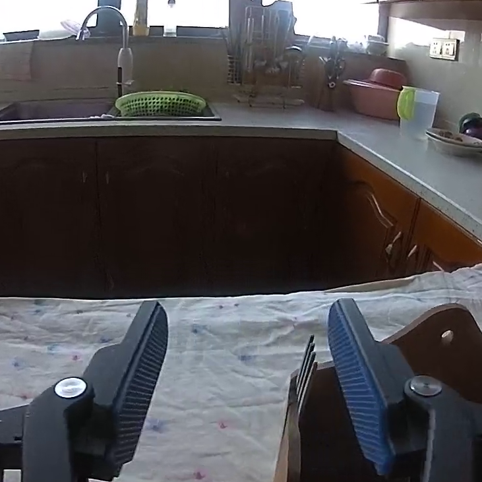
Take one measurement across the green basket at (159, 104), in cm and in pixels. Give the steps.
Physical size ≈ 32.1 cm
Edge pixels: (115, 105), (208, 105)
Size in the image = 208 − 115 = 93 px
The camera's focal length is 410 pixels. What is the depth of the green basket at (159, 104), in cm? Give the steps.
Depth = focal length × physical size ÷ size in the image = 410 × 32.1 ÷ 93 = 141.5 cm
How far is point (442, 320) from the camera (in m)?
0.18
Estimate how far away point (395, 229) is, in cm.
98.3
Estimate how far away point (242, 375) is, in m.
0.38
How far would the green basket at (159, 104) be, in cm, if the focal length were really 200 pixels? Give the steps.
Depth = focal length × physical size ÷ size in the image = 200 × 32.1 ÷ 93 = 69.0 cm
